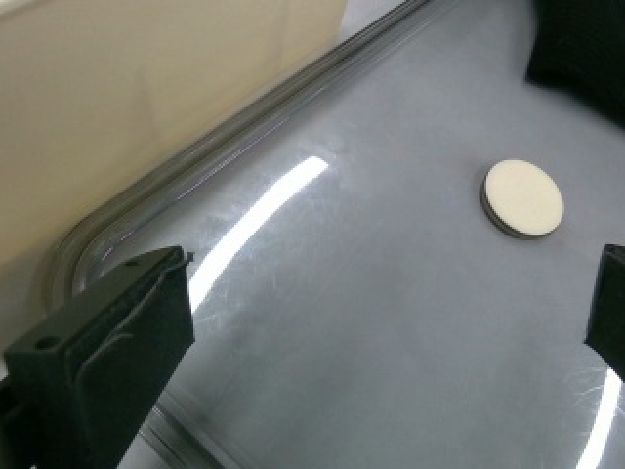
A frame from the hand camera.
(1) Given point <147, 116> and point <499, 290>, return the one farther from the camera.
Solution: point <499, 290>
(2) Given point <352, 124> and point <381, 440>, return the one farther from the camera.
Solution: point <352, 124>
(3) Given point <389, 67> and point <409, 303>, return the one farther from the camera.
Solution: point <389, 67>
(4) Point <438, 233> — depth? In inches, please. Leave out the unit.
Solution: 6.3
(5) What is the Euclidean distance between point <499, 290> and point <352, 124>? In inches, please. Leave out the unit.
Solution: 3.5
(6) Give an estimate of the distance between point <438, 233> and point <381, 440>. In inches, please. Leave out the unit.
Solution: 3.0
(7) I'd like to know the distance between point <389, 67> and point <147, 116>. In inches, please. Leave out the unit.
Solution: 4.4
